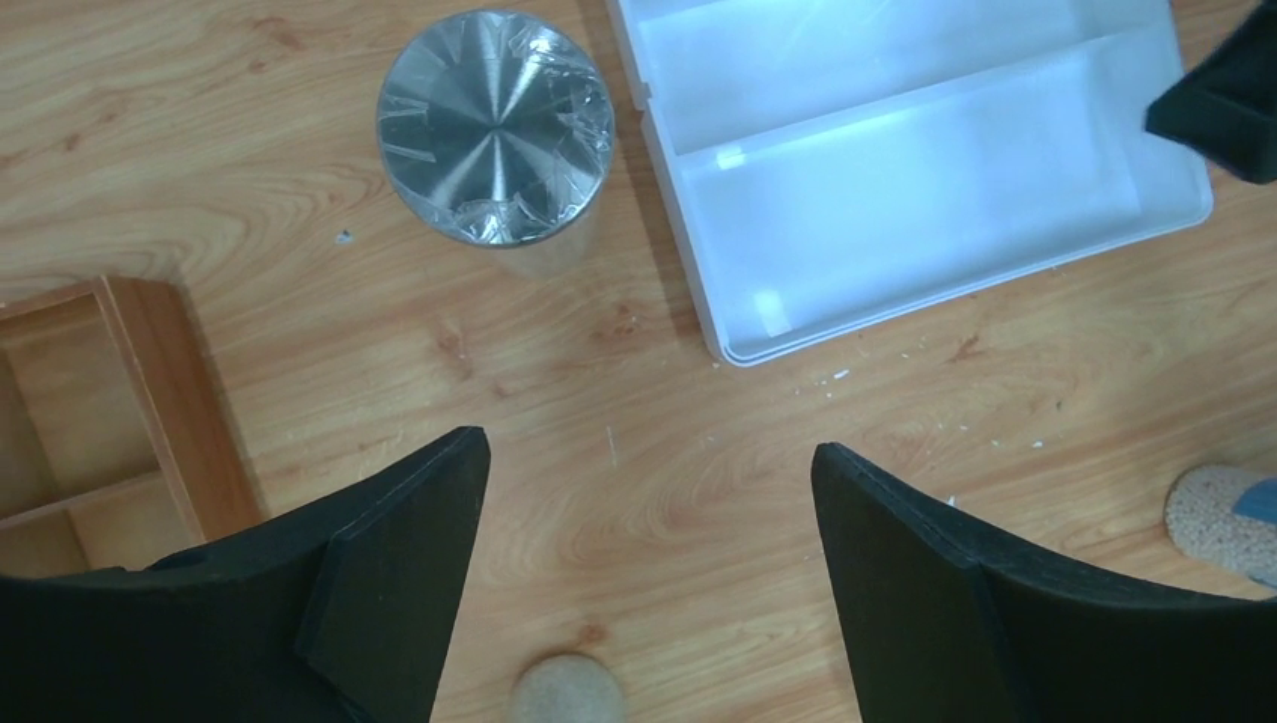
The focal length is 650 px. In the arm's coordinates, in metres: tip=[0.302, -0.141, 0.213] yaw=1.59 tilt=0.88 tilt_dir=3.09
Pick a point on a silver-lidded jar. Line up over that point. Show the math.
Silver-lidded jar: at (494, 104)
Spot straight below the gripper: (618, 402)
Error right in the image ≈ -0.043 m
Error up in the image ≈ 0.094 m
Image right, in the arm's axes = (cos(yaw), sin(yaw)) = (cos(1.59), sin(1.59)) = (-0.019, 1.000)
Image up, in the arm's axes = (-sin(yaw), cos(yaw)) = (-1.000, -0.019)
Move = error right * image right + error up * image up = -0.043 * (-0.019, 1.000) + 0.094 * (-1.000, -0.019) = (-0.093, -0.045) m
New position = tip + move = (0.302, -0.141) + (-0.093, -0.045) = (0.209, -0.186) m
Distance to move = sqrt((-0.093)^2 + (-0.045)^2) = 0.103 m
Lined up before moving (within 0.02 m)? 0.103 >= 0.02, so no
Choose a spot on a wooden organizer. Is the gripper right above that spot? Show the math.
Wooden organizer: at (139, 481)
Spot straight below the gripper: (618, 402)
Error right in the image ≈ -0.215 m
Error up in the image ≈ -0.037 m
Image right, in the arm's axes = (cos(yaw), sin(yaw)) = (cos(1.59), sin(1.59)) = (-0.019, 1.000)
Image up, in the arm's axes = (-sin(yaw), cos(yaw)) = (-1.000, -0.019)
Move = error right * image right + error up * image up = -0.215 * (-0.019, 1.000) + (-0.037) * (-1.000, -0.019) = (0.041, -0.214) m
New position = tip + move = (0.302, -0.141) + (0.041, -0.214) = (0.343, -0.355) m
Distance to move = sqrt(0.041^2 + (-0.214)^2) = 0.218 m
Lined up (within 0.02 m)? 0.218 >= 0.02, so no
